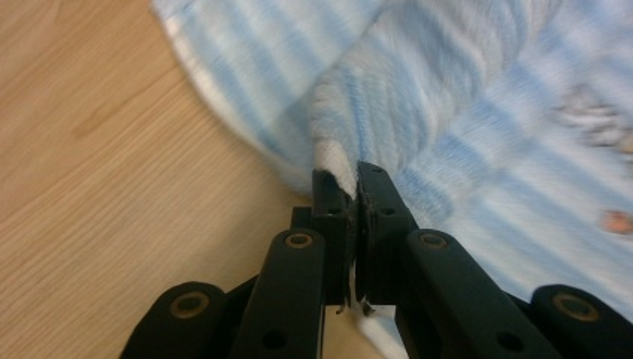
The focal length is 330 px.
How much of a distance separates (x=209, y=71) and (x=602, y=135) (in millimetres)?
178

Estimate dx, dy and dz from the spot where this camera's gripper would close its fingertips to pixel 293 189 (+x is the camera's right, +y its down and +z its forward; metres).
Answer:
(-0.020, -0.003, 0.028)

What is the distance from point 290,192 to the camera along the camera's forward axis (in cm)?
14.2

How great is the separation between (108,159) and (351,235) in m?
0.124

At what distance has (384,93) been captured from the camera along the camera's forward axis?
0.130 m

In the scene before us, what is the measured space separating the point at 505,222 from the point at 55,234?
19.5 cm

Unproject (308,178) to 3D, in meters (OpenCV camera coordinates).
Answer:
(-0.004, 0.000, 0.142)

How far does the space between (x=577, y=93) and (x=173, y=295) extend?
0.575 ft

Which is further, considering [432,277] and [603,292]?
[603,292]

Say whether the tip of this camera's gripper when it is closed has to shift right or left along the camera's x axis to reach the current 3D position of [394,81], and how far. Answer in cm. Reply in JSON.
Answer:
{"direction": "right", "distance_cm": 2.2}

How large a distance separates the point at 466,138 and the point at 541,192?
0.042 metres

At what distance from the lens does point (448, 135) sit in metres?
0.132

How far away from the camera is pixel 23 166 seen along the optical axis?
5.89 inches

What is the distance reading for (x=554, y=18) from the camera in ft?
0.489

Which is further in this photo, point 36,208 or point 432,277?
point 36,208

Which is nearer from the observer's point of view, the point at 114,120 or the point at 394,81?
the point at 394,81

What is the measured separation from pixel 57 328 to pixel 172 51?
0.133 meters

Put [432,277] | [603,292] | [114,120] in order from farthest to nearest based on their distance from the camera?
[114,120], [603,292], [432,277]

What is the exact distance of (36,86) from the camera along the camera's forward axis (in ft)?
0.516

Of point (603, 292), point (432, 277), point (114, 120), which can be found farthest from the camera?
point (114, 120)

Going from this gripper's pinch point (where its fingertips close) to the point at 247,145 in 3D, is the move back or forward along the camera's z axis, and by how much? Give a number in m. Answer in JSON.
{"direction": "forward", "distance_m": 0.033}

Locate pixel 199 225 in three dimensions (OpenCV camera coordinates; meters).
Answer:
(-0.051, 0.020, 0.141)

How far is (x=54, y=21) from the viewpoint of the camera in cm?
16.4

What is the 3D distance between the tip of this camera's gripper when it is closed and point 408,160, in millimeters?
35

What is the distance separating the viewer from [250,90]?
0.152 metres

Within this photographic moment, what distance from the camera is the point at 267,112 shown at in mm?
149

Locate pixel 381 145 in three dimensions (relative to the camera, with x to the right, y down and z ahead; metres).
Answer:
(0.026, -0.013, 0.128)
